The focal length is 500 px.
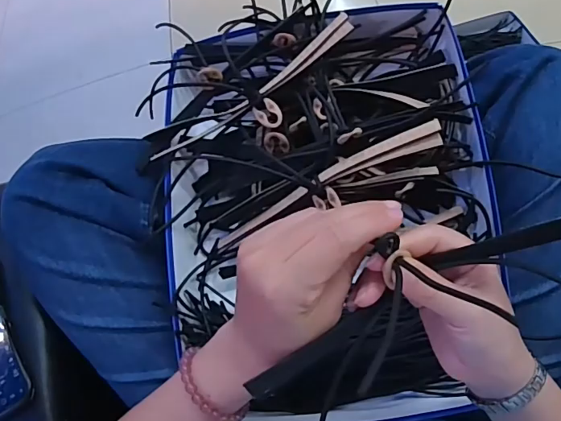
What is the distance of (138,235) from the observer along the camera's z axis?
0.414 meters

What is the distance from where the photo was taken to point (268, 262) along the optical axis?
0.849 ft

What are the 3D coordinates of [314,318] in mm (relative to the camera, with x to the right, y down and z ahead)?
(18, 60, 270)

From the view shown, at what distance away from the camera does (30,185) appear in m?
0.399

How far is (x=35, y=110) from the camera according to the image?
1195 millimetres

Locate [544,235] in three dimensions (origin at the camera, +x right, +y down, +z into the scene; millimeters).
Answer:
(147, 15, 249)

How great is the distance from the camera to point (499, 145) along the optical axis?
393mm

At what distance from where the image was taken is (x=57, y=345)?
18.01 inches

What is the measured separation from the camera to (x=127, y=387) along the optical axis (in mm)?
439

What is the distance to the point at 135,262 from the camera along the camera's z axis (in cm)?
41.6

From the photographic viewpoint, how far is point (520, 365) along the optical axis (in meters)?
0.281

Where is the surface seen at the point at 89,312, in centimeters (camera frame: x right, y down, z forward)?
(-17.1, 9.0, 41.1)
